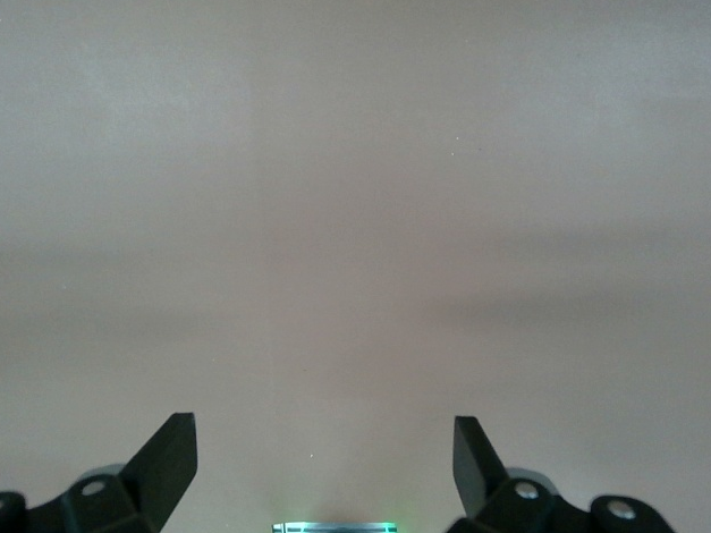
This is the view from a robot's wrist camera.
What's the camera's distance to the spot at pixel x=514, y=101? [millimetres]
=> 519
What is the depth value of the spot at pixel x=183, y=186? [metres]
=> 0.551
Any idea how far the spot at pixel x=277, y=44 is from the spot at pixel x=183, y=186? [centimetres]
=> 20.6
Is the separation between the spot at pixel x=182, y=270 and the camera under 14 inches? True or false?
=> False
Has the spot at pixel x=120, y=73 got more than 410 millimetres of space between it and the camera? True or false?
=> True
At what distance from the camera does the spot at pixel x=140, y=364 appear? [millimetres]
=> 617
